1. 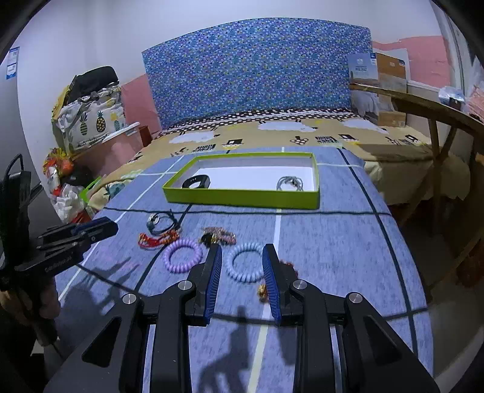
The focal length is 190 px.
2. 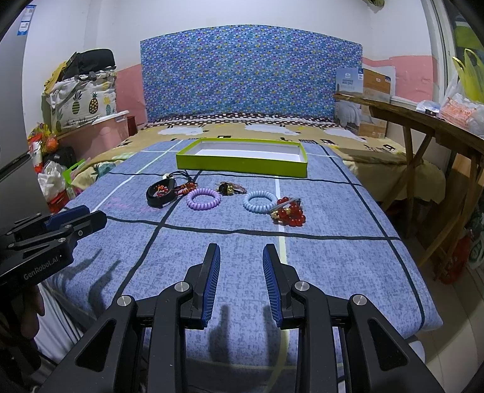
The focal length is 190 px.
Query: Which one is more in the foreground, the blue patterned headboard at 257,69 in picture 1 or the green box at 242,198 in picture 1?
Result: the green box
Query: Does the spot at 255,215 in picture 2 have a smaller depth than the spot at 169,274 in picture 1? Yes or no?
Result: no
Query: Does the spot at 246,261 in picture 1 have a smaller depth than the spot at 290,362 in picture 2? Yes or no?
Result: no
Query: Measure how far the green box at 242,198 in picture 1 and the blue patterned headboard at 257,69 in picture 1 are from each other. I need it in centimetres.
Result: 134.2 cm
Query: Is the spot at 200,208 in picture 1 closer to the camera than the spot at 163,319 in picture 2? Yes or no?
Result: no
